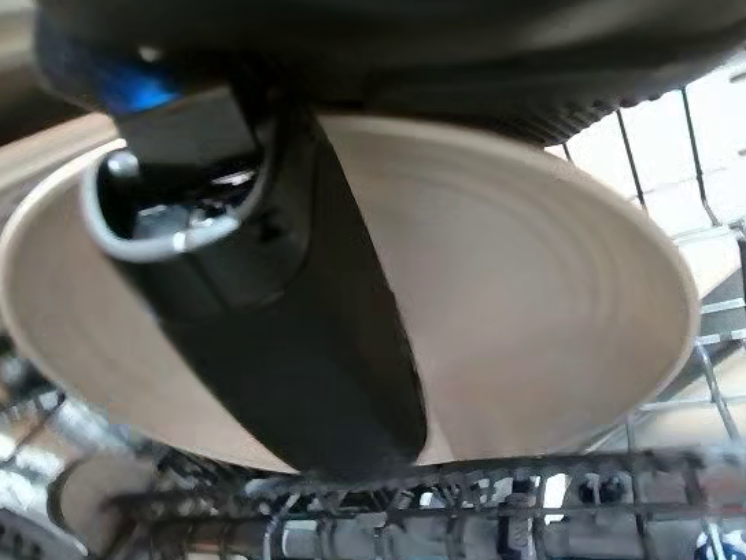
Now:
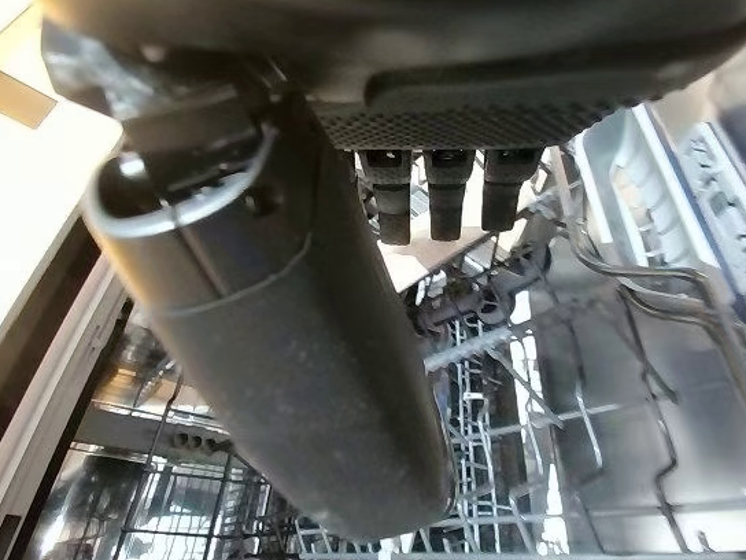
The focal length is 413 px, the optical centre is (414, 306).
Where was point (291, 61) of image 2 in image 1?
on the gripper
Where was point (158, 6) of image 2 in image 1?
on the gripper
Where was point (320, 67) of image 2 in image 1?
on the gripper
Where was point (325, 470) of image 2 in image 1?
on the gripper
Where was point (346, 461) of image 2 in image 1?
on the gripper
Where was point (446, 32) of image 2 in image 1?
on the gripper
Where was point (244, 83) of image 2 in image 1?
on the gripper
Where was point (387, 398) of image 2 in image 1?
on the gripper
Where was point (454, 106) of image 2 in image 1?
on the gripper
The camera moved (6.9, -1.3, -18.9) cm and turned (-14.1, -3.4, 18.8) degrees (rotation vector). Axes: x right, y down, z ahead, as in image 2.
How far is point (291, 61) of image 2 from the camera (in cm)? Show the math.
Same point in image 1: it moves with the camera, so can't triangulate
Depth ≈ 4.9 cm
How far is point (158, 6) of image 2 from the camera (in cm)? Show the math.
Same point in image 1: it moves with the camera, so can't triangulate
Depth ≈ 4.3 cm
